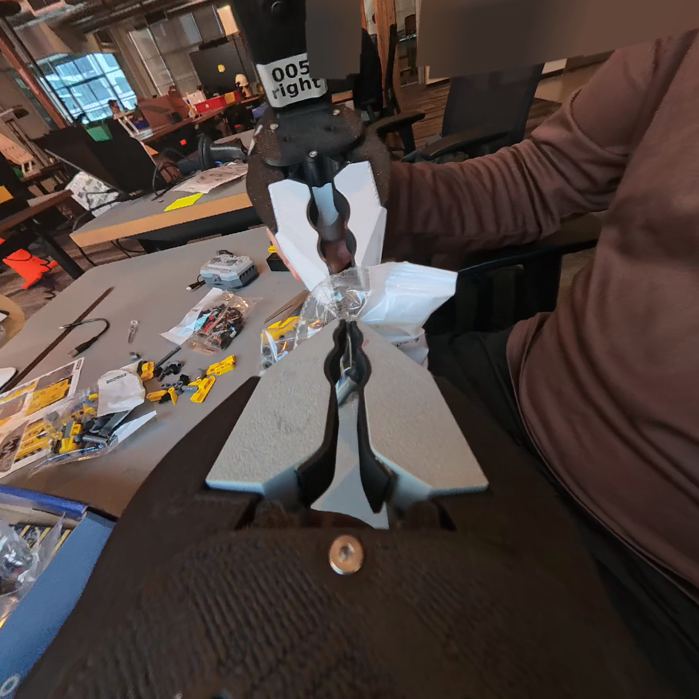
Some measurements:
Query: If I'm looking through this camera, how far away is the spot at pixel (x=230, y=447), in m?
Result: 0.07 metres.
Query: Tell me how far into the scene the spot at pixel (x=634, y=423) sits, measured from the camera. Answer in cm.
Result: 22 centimetres.
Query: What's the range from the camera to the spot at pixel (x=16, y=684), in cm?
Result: 17 centimetres.
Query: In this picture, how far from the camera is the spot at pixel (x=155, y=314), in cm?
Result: 52 centimetres.
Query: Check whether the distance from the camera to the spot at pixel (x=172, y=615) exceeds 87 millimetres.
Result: No.
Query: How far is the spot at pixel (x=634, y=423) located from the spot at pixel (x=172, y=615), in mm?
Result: 292 millimetres.
